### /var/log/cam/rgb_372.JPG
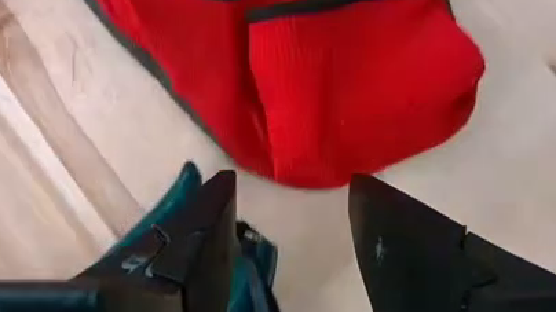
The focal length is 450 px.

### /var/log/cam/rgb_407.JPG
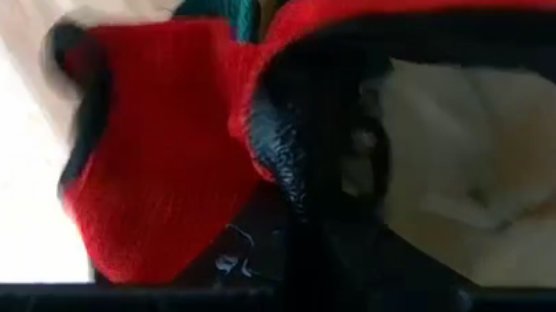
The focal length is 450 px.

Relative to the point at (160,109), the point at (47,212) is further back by 26.3 cm.
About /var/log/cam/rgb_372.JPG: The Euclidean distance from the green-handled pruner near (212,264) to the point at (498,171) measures 18.8 cm.
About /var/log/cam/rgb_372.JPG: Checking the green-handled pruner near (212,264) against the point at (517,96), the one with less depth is the green-handled pruner near (212,264).
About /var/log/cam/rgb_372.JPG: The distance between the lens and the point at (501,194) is 22.0 cm.
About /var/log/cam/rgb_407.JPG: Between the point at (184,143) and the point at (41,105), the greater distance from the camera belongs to the point at (41,105).
